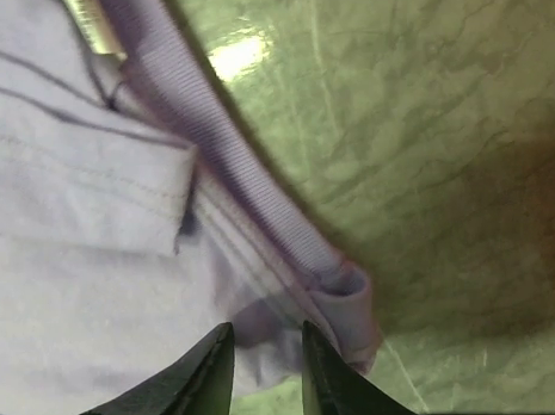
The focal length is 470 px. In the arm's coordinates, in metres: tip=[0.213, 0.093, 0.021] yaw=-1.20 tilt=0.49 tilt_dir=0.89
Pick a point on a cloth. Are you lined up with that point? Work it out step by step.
Cloth: at (75, 237)
Spot straight below the gripper: (273, 321)
Error right in the image ≈ -0.063 m
Error up in the image ≈ 0.028 m
Image right, in the arm's axes = (cos(yaw), sin(yaw)) = (cos(-1.20), sin(-1.20)) = (0.362, -0.932)
Image up, in the arm's axes = (-sin(yaw), cos(yaw)) = (0.932, 0.362)
Move = error right · image right + error up · image up = -0.063 · (0.362, -0.932) + 0.028 · (0.932, 0.362) = (0.003, 0.069) m
New position = tip + move = (0.213, 0.093) + (0.003, 0.069) = (0.216, 0.162) m
Length of the move = √(0.003² + 0.069²) = 0.069 m
Lined up (within 0.02 m)? 0.069 ≥ 0.02, so no
